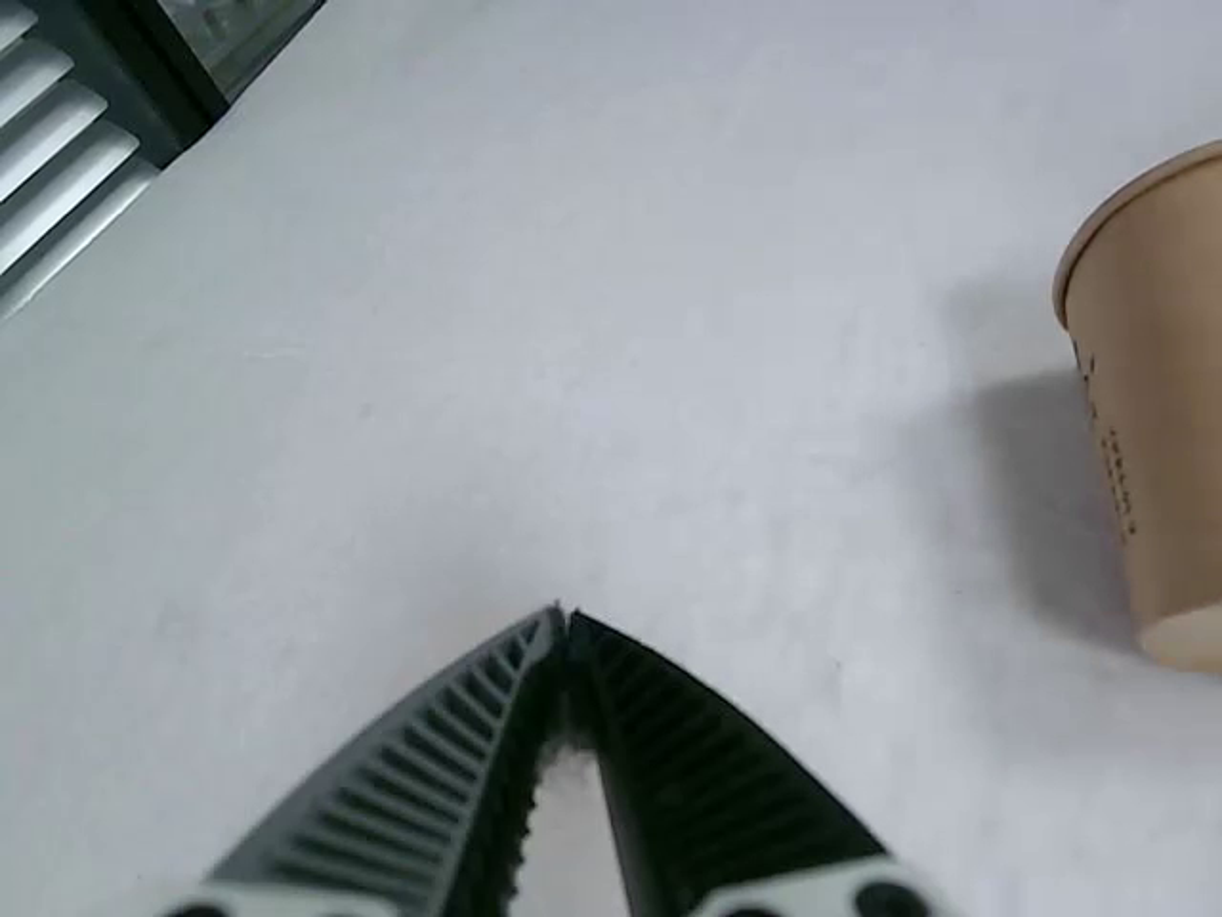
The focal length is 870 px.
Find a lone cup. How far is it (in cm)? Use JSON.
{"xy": [1156, 402], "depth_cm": 14.7}
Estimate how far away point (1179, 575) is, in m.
0.14
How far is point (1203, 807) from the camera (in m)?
0.15
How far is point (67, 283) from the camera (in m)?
0.31
